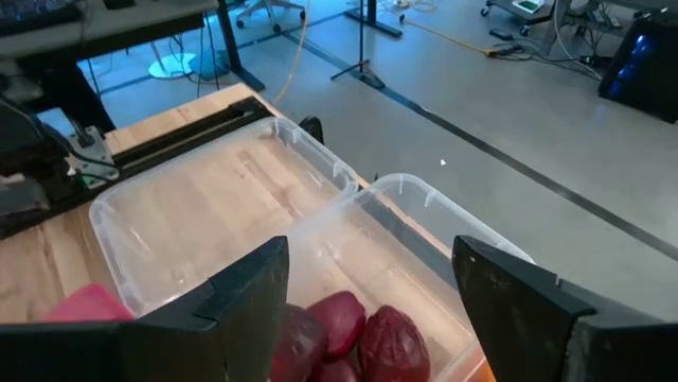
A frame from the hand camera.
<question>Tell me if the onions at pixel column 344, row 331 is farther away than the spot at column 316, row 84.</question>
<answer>No</answer>
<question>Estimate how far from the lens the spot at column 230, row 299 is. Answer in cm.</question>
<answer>6.6 centimeters or so.</answer>
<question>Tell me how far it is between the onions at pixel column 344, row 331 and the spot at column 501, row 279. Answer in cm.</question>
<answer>~31.0 centimeters</answer>
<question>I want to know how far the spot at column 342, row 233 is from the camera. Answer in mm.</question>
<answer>521 millimeters or so.</answer>
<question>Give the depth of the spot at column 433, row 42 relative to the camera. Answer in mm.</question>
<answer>The depth is 3056 millimeters.</answer>
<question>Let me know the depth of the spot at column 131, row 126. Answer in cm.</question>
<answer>Around 73.1 centimeters.</answer>
